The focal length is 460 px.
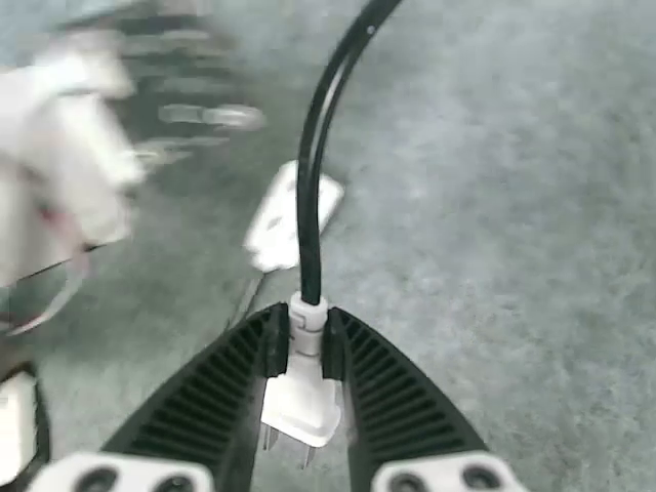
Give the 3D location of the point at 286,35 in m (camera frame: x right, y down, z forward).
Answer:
(-0.018, -0.103, 0.235)

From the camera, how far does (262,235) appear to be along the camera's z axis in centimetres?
25.2

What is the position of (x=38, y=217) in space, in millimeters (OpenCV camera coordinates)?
(-151, -12, 247)

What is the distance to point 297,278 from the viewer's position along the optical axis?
261mm

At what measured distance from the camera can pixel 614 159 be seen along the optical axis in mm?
248

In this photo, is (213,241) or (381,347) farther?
(213,241)

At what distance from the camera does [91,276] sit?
0.26m

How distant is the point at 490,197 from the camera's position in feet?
0.82

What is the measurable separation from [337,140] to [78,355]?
0.623ft

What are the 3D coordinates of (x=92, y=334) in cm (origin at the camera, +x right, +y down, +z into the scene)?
(-13.0, 5.3, 26.5)

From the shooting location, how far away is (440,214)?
0.25m

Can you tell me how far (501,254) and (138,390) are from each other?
22.1 cm

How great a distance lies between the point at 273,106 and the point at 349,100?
0.04m

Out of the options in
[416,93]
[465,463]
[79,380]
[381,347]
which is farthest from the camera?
[79,380]

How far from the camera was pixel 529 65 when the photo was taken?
0.785ft

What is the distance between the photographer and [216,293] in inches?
10.31

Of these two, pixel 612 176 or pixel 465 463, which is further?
pixel 612 176

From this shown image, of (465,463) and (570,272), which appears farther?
(570,272)

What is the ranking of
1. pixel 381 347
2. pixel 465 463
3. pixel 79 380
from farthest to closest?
pixel 79 380
pixel 381 347
pixel 465 463

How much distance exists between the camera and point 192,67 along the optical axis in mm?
239

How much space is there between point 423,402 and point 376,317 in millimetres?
173

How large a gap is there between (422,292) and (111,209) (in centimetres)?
17.6

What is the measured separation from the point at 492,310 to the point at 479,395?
0.171ft
